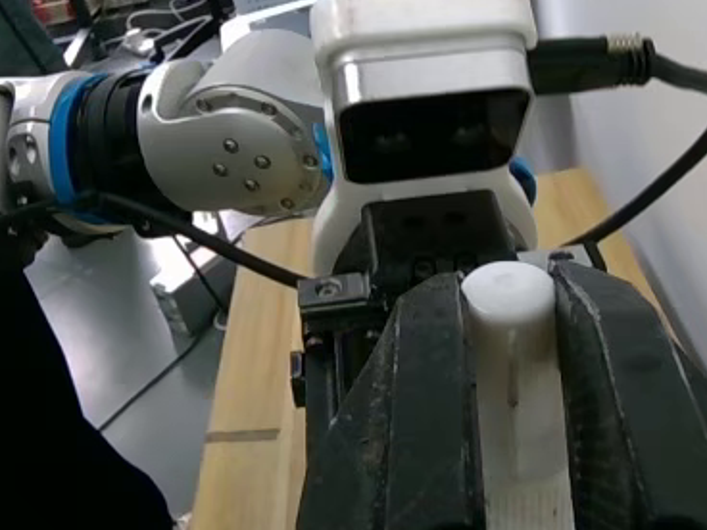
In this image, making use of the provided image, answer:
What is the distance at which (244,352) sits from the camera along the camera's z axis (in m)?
0.518

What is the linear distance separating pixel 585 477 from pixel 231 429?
412mm

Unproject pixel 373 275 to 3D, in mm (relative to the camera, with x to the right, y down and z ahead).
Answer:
(5, 2, 173)

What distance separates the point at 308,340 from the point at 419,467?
0.369 feet

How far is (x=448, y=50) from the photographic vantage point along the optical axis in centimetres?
14.6

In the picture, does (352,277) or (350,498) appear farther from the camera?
(352,277)

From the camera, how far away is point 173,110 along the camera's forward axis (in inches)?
10.79

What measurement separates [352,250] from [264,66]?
0.336 feet

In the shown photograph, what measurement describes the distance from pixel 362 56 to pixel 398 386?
0.091m

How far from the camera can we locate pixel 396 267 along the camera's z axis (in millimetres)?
172

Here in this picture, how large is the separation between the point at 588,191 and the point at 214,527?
0.365m

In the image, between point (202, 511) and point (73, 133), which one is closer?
point (73, 133)

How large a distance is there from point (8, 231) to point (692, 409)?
29.2cm

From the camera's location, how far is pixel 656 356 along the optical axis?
0.071 m

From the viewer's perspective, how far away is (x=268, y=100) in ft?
0.848

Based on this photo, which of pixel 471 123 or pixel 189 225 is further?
pixel 189 225

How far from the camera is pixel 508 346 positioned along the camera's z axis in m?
0.095

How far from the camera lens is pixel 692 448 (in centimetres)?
6.2

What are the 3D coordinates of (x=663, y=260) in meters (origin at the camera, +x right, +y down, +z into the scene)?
(0.229, -0.003, 0.526)

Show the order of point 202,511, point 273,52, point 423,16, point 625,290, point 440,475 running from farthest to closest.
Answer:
point 202,511 > point 273,52 > point 423,16 > point 625,290 > point 440,475

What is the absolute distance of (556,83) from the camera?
6.69 inches

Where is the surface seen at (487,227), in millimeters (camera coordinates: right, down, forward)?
(32, -9, 176)

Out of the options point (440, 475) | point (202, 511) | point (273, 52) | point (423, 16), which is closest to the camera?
point (440, 475)
